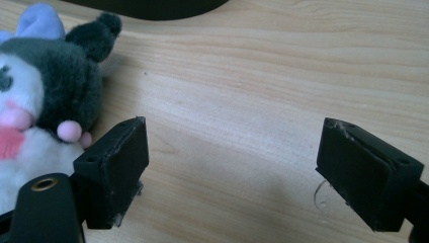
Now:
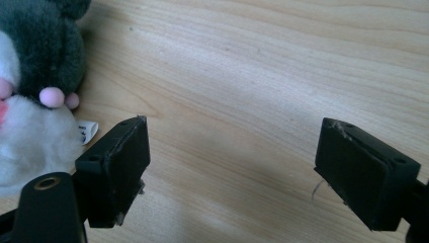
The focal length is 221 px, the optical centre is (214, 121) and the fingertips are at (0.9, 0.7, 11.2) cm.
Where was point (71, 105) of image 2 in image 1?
[84, 144]
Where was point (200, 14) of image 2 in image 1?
[210, 59]
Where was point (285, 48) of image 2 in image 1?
[291, 82]
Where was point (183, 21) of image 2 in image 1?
[194, 65]
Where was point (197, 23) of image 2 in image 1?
[207, 66]
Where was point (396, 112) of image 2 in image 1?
[409, 133]
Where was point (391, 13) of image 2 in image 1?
[376, 51]
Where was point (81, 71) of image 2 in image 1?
[98, 109]
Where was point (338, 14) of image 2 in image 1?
[332, 54]
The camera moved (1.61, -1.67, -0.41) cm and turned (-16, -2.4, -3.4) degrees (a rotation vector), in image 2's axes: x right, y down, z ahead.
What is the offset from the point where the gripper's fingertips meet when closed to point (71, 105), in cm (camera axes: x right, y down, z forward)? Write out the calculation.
Same point in image 1: (84, 144)
Lens distortion: small
Corrected for the turn = (84, 144) rotated by (16, 2.4, 3.4) degrees = (95, 75)
Parallax in y = 75 − 105 = -30 px
Pixels from centre = 75 − 121 = -46 px
Depth = (focal length × move down − pixels from centre × move ahead) ÷ parallax = (221 × (-1.67) − (-46) × (-0.41)) ÷ (-30) = (-369.07 − 18.86) ÷ (-30) = -387.93 ÷ (-30) = 12.9 cm
Right of the camera = (x − centre x) × depth ÷ focal length = (71 − 214) × 12.9 ÷ 221 = -8.3 cm
Down from the camera = (y − centre y) × depth ÷ focal length = (105 − 121) × 12.9 ÷ 221 = -0.9 cm
Offset = (right, down, depth) − fingertips = (-8.3, -0.9, 12.9) − (0.9, 0.7, 11.2) = (-9.2, -1.6, 1.7) cm
Is that point where the fingertips would close? no
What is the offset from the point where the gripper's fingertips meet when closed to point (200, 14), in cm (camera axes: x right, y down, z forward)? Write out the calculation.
Same point in image 1: (210, 59)
Lens distortion: small
Corrected for the turn = (210, 59) rotated by (16, 2.4, 3.4) degrees = (226, -15)
Parallax in y = -15 − 14 = -29 px
Pixels from centre = -15 − 121 = -136 px
Depth = (focal length × move down − pixels from centre × move ahead) ÷ parallax = (221 × (-1.67) − (-136) × (-0.41)) ÷ (-29) = (-369.07 − 55.76) ÷ (-29) = -424.83 ÷ (-29) = 14.6 cm
Right of the camera = (x − centre x) × depth ÷ focal length = (200 − 214) × 14.6 ÷ 221 = -0.9 cm
Down from the camera = (y − centre y) × depth ÷ focal length = (14 − 121) × 14.6 ÷ 221 = -7.1 cm
Offset = (right, down, depth) − fingertips = (-0.9, -7.1, 14.6) − (0.9, 0.7, 11.2) = (-1.8, -7.8, 3.4) cm
Is that point where the fingertips would close? no
